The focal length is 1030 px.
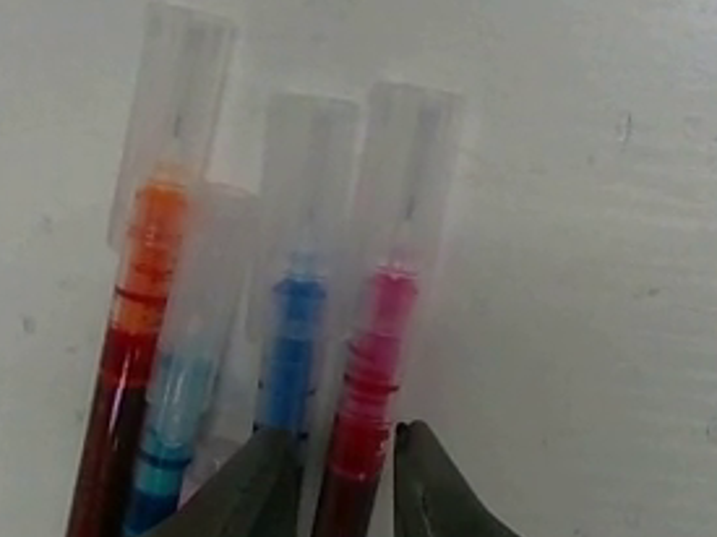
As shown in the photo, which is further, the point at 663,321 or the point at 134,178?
the point at 134,178

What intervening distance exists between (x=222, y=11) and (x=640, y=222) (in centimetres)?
7.8

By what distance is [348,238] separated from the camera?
0.18 metres

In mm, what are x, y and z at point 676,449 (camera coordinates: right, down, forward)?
(52, 30, 166)

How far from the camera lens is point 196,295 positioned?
0.18m

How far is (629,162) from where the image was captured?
16.2 cm

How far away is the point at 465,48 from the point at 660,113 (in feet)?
0.11

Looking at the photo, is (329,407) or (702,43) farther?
(329,407)

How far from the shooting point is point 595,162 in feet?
0.54

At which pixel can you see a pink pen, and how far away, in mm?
(376, 345), 174 mm

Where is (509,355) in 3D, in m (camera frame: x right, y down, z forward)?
(0.025, 0.015, 0.171)

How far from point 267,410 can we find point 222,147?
4.6cm

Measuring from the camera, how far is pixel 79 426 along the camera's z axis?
0.639 feet

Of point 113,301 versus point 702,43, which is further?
point 113,301

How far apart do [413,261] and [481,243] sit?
12mm

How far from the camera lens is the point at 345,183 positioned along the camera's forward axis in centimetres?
17.5

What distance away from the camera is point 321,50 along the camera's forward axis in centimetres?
17.3

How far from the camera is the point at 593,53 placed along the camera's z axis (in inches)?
6.37
